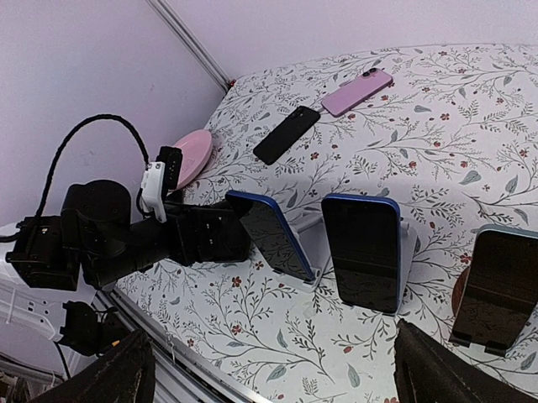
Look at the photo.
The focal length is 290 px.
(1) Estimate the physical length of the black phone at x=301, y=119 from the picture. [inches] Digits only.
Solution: 6
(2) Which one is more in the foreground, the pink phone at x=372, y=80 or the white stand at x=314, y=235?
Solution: white stand
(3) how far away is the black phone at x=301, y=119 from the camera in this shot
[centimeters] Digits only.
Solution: 56
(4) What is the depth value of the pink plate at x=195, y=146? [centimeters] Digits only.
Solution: 72
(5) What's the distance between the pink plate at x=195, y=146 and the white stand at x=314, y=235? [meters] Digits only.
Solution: 0.45
